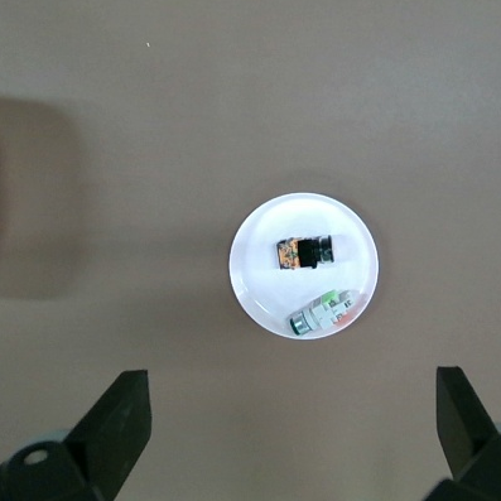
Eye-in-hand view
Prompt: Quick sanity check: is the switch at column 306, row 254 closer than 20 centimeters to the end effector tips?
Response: No

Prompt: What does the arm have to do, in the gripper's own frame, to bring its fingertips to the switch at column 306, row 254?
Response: Left 0.8 centimeters, down 5.4 centimeters, forward 42.0 centimeters

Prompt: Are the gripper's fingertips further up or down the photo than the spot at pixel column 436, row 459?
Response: Up

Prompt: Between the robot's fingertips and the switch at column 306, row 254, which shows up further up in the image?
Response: The switch at column 306, row 254

